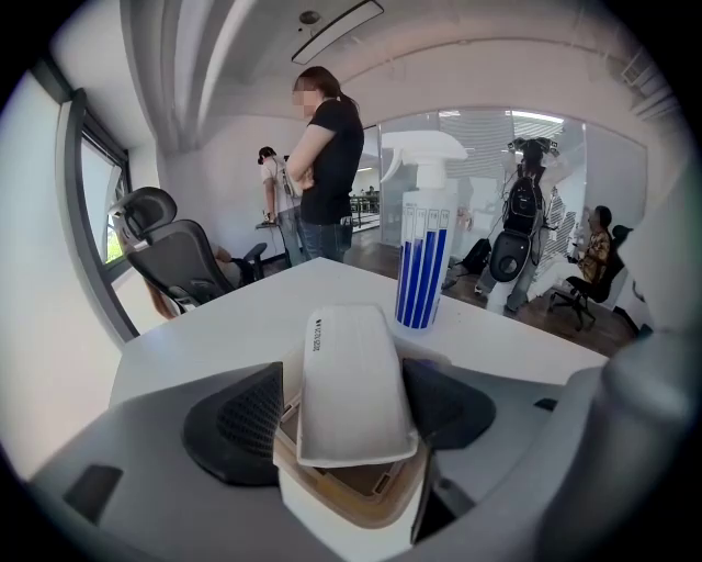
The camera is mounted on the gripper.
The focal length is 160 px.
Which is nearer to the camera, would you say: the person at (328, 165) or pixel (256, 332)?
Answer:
pixel (256, 332)
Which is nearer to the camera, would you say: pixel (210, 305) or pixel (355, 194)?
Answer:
pixel (210, 305)
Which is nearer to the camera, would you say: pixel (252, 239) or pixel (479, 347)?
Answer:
pixel (479, 347)
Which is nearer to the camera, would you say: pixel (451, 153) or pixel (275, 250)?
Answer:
pixel (451, 153)
